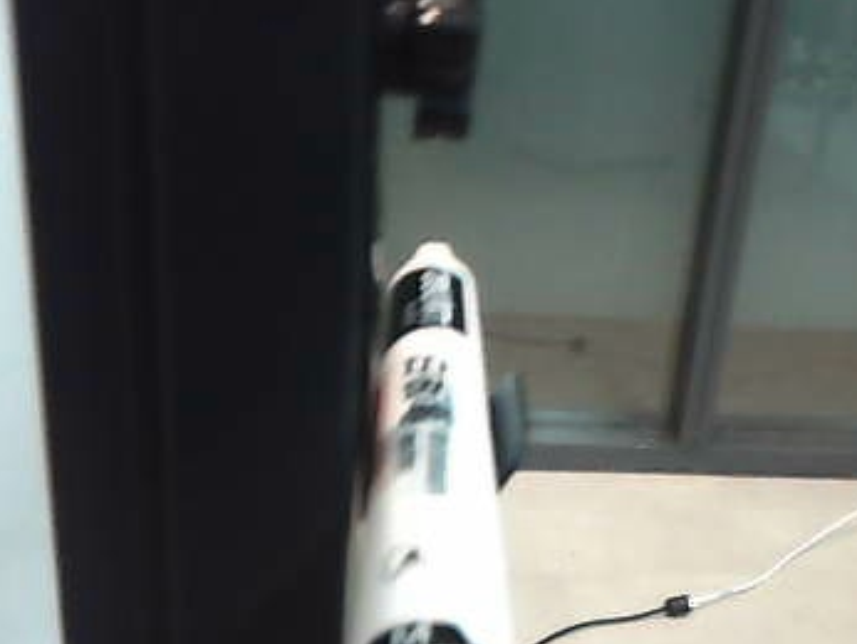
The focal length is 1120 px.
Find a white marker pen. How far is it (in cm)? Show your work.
Pixel: (432, 556)
Edges: (354, 538), (505, 539)
Apparent size = √((505 − 354)² + (539 − 538)²) = 151 px
True size ≈ 1.6 cm
Distance = focal length × true size ÷ apparent size = 1120 × 1.6 ÷ 151 = 11.9 cm
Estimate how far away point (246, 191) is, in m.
0.112
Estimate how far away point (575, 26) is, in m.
1.550
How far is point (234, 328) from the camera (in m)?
0.118
